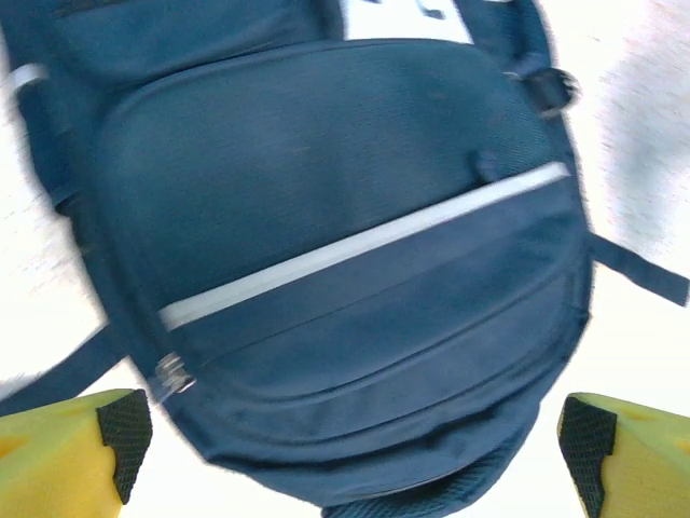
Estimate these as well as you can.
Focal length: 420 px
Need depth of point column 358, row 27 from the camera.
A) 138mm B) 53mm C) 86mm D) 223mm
D) 223mm
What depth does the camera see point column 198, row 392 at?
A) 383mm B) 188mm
B) 188mm
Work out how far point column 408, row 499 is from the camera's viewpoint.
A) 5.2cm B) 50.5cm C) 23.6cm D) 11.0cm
C) 23.6cm
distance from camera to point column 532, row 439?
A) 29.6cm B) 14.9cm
A) 29.6cm
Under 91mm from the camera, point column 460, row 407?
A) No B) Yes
A) No
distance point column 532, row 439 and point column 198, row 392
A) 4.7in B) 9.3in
B) 9.3in
